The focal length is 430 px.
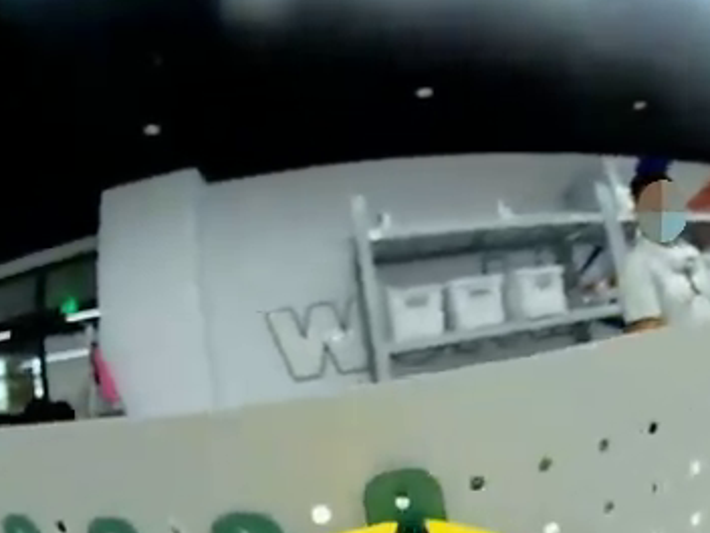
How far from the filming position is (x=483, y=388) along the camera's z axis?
13.0cm

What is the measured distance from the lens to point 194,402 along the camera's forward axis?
2308 mm

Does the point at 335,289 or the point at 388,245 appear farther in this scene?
the point at 335,289

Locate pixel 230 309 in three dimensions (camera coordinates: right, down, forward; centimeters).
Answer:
(-80.0, 26.2, 267.2)

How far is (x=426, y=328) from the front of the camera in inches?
81.20

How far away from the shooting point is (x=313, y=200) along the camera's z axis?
287.9 cm

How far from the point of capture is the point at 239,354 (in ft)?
8.54

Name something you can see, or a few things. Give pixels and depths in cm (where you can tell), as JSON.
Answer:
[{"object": "green hook", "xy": [402, 497], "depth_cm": 11.3}, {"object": "white perforated mounting plate", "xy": [660, 475], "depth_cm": 12.3}, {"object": "standing person", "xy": [672, 277]}]

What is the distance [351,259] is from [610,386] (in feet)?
8.72

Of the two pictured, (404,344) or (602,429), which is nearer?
(602,429)

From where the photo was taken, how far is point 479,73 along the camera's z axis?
7.335ft

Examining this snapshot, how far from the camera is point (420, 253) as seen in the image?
2.52 metres

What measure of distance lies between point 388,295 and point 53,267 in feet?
10.16

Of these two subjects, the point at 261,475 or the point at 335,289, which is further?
the point at 335,289

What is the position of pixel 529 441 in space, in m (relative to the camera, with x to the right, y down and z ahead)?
(0.058, 0.058, 0.126)

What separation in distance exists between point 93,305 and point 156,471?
369.5cm

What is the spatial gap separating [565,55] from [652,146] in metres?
1.56

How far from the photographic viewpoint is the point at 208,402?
231.6 cm
